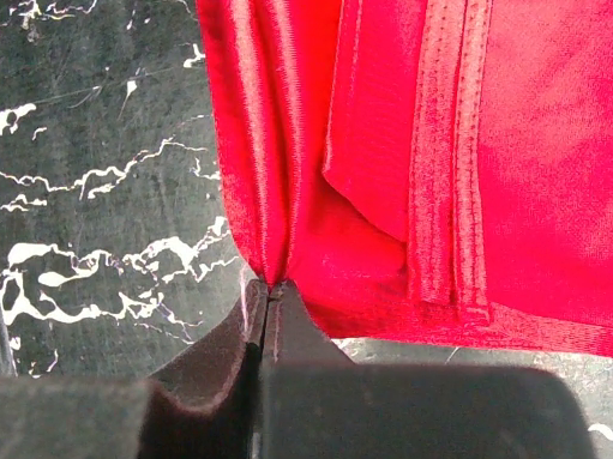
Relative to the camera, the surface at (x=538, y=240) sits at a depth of 6.8 inches.
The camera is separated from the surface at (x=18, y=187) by 9.6 inches.
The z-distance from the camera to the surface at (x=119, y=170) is 9.0 inches.
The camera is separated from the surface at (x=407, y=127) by 6.7 inches.
